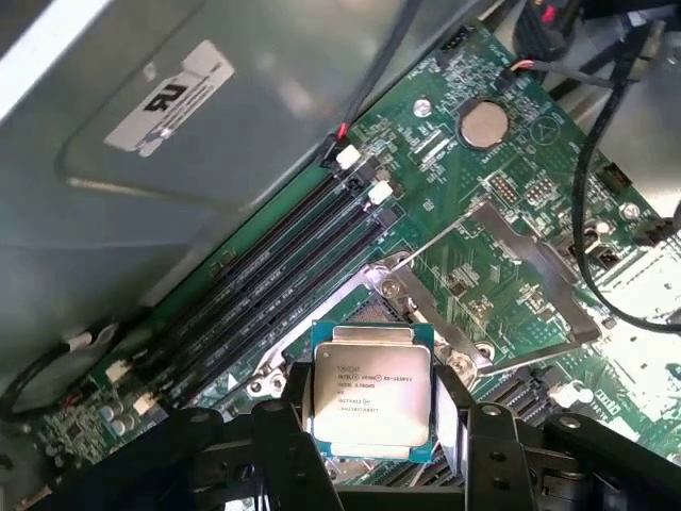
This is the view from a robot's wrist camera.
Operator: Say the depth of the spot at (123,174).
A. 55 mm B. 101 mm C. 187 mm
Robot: B
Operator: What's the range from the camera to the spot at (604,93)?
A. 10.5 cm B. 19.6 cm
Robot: B
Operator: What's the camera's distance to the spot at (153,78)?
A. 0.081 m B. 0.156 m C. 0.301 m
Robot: A
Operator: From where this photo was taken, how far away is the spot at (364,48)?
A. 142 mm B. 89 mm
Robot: A
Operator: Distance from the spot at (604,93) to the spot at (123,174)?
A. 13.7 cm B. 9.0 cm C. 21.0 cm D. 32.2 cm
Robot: C
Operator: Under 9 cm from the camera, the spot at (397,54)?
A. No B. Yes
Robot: A
